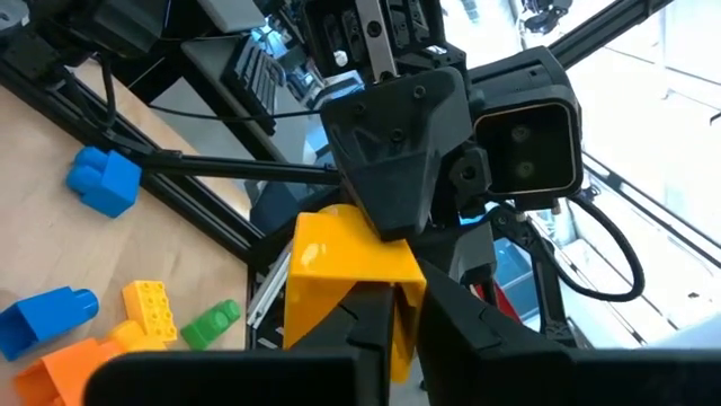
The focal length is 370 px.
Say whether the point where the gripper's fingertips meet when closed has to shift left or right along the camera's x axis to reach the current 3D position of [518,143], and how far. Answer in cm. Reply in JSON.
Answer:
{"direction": "right", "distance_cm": 6.7}

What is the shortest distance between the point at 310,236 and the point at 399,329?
0.04 m

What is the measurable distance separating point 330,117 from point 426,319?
0.10 meters

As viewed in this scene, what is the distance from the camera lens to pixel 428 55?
167 mm

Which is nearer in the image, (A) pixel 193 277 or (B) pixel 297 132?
(A) pixel 193 277

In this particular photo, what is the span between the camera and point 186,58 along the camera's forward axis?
0.69m

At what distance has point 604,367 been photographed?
0.03 metres

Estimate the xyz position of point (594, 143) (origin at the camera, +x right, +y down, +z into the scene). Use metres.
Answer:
(2.581, -0.703, 4.045)

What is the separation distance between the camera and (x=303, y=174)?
504mm

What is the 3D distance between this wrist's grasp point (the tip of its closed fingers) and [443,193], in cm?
8.4

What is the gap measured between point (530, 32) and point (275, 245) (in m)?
3.99

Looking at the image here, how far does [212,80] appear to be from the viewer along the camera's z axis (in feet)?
2.33

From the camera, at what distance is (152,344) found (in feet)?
1.04

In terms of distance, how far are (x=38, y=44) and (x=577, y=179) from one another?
0.49 meters

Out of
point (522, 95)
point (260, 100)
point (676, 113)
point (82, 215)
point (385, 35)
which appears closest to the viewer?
point (385, 35)

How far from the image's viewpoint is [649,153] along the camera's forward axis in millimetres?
3422

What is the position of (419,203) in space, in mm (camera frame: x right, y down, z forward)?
(17, -1, 112)

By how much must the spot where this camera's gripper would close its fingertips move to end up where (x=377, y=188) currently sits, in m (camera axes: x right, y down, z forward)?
(-0.005, -0.025, 0.014)

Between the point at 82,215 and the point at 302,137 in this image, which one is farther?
the point at 302,137

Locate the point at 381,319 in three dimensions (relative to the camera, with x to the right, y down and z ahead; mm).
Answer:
(3, 21, 68)

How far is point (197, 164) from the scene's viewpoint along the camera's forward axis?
1.520 ft

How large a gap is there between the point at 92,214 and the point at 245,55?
61.4 centimetres

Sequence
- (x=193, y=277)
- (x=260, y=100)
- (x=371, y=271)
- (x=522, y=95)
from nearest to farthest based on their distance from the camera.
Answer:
(x=371, y=271) < (x=522, y=95) < (x=193, y=277) < (x=260, y=100)

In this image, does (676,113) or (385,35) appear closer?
(385,35)

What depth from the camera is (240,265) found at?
562mm

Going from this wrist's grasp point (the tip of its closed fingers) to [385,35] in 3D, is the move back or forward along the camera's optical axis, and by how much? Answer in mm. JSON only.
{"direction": "forward", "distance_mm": 44}

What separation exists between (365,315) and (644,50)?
3746mm
